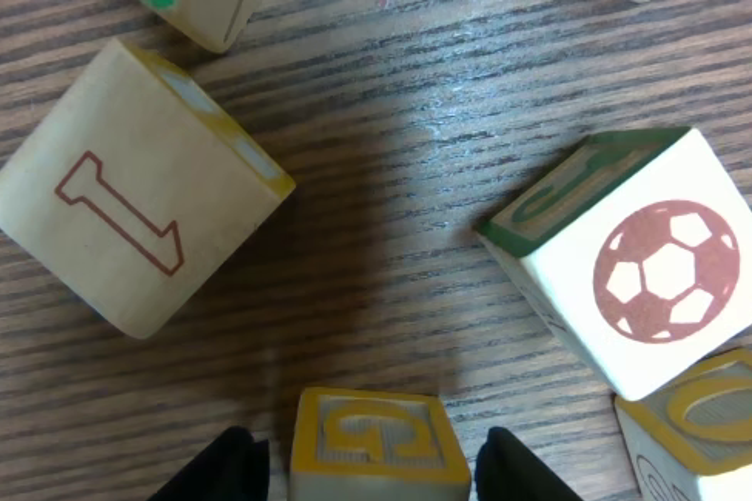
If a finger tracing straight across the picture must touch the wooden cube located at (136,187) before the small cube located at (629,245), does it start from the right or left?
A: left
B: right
A: left

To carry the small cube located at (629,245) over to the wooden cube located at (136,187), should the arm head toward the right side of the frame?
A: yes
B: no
B: no

